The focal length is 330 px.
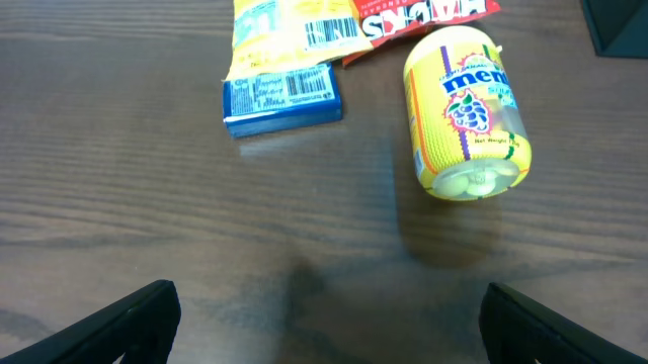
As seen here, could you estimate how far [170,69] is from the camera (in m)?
0.27

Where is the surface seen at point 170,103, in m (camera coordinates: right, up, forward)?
(-0.120, 0.061, 0.251)

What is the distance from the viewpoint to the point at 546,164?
203mm

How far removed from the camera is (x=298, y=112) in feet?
0.70

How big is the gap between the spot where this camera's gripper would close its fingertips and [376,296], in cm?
8.7

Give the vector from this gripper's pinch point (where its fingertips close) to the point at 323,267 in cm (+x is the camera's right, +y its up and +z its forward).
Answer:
(-0.1, -1.3, 8.7)

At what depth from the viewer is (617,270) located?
0.17m

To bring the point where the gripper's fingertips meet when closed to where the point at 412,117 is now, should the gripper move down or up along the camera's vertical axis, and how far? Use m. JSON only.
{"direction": "up", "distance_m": 0.070}

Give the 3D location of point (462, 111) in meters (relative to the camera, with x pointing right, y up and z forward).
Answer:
(0.065, 0.034, 0.158)

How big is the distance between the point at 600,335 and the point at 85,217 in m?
0.30

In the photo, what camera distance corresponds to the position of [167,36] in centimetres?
29.1

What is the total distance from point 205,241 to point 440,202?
0.14 m

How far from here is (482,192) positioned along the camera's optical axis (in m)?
0.17

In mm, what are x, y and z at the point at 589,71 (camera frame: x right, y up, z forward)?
(191, 81, 237)

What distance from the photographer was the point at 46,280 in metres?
0.19

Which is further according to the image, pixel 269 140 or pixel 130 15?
pixel 130 15

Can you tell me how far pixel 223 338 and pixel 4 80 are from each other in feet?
0.98

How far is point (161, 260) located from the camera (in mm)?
191

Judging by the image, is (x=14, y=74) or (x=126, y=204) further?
(x=14, y=74)

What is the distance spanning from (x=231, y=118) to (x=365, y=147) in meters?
0.09

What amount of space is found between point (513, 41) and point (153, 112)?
285mm

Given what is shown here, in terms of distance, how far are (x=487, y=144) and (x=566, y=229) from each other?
83mm

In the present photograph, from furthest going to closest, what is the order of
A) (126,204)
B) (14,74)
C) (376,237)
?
(14,74)
(126,204)
(376,237)

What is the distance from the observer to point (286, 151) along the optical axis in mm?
222

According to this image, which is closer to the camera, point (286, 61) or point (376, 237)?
point (376, 237)

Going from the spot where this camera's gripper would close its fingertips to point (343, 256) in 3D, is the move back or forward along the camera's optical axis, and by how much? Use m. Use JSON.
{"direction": "forward", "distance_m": 0.090}

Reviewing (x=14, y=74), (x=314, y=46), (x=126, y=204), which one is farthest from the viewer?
(x=14, y=74)
